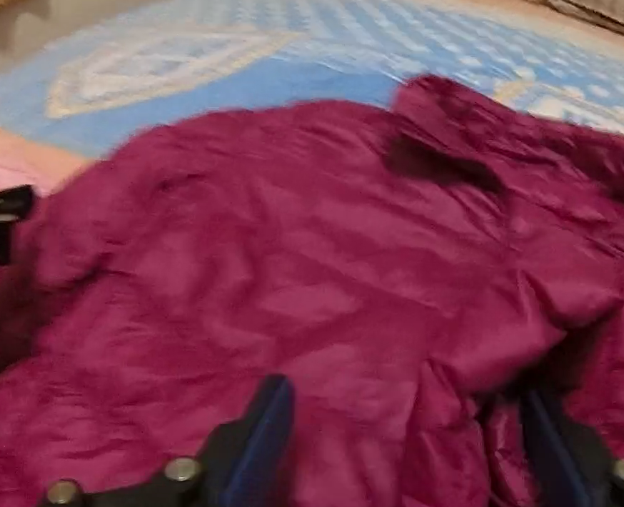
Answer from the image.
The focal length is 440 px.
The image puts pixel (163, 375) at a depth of 6 inches.
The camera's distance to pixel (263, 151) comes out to 11 inches.
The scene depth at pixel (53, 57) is 25 inches.
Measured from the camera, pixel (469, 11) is 32 inches away.
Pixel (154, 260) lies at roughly 8 inches from the camera.
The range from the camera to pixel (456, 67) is 19 inches.
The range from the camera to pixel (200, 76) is 18 inches.
